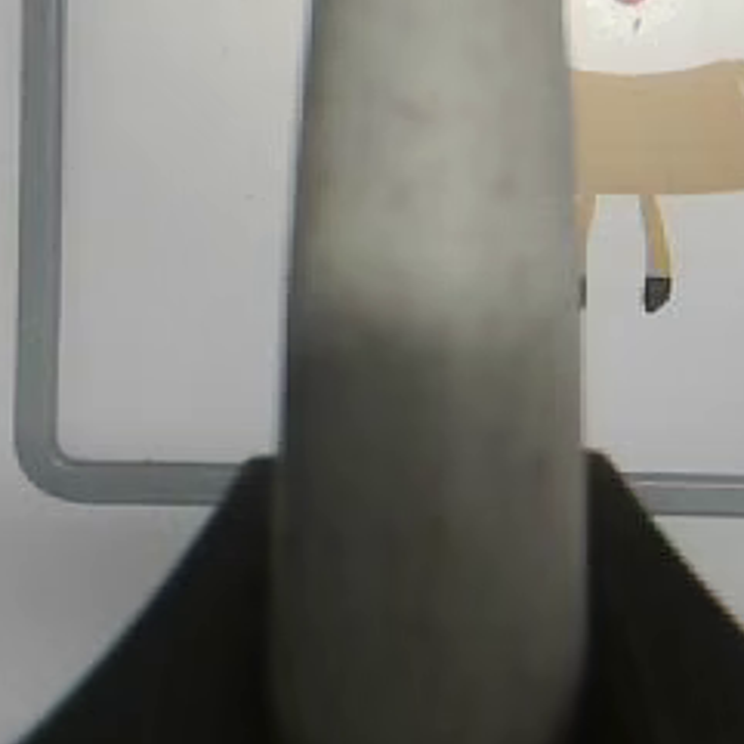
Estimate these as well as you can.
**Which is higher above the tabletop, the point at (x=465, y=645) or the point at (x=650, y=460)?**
The one that's higher is the point at (x=465, y=645).

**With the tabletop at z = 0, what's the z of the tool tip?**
The fingertips are 17.2 centimeters off the tabletop.

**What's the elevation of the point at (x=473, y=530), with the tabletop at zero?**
The point at (x=473, y=530) is 21.3 centimeters above the tabletop.

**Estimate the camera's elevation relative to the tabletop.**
The lens's height over the tabletop is 29.1 centimeters.

